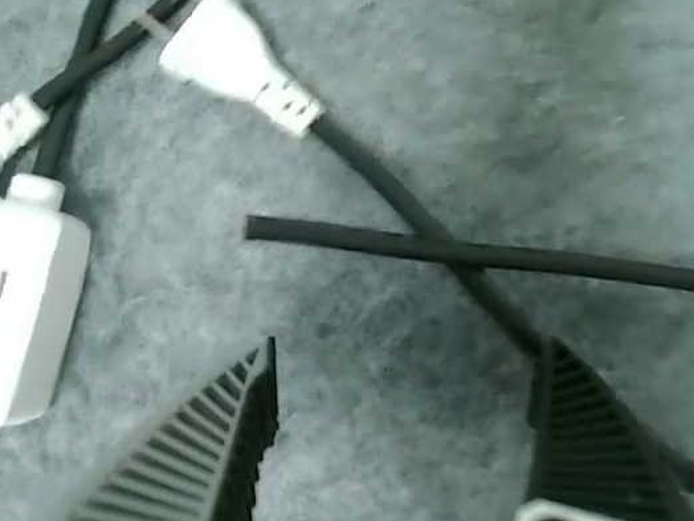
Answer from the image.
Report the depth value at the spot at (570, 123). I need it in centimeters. 14.7
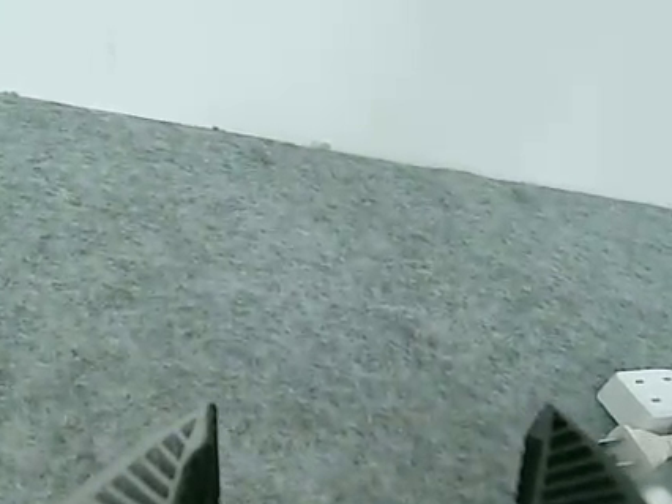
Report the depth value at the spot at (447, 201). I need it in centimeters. 48.4
